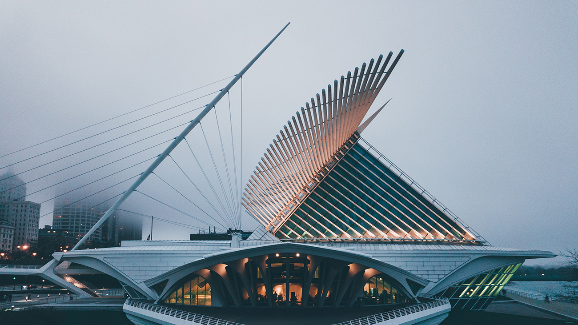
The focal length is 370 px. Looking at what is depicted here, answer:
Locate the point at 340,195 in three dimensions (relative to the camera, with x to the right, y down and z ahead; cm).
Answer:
(490, 315, 3519)

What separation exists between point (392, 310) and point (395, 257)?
8550mm

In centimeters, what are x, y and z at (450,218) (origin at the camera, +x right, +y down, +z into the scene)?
(1485, 512, 3428)

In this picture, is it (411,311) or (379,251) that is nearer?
(411,311)

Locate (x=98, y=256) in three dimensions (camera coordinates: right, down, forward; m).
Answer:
(-16.54, 8.20, 32.38)

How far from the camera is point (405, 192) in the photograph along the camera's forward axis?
35344mm

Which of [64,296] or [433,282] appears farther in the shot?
[64,296]

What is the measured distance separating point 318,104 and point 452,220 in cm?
1691

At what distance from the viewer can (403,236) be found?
33656 millimetres

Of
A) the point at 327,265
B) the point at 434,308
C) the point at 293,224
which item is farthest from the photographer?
the point at 293,224

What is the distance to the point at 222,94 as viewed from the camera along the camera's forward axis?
1130 inches

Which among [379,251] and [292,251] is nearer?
[292,251]

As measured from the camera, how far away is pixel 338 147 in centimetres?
3578

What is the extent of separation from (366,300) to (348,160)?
13034 millimetres

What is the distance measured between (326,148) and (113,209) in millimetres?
18655

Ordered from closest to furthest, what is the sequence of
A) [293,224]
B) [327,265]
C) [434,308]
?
[434,308], [327,265], [293,224]

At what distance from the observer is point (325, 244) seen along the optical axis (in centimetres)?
3269

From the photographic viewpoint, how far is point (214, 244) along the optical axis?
35.3 metres

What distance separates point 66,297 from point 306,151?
94.2 ft

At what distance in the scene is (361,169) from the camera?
36.3 metres

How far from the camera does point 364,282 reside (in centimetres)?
3031

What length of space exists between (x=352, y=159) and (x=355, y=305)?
13506mm

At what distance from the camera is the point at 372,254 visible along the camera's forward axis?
30.5 meters
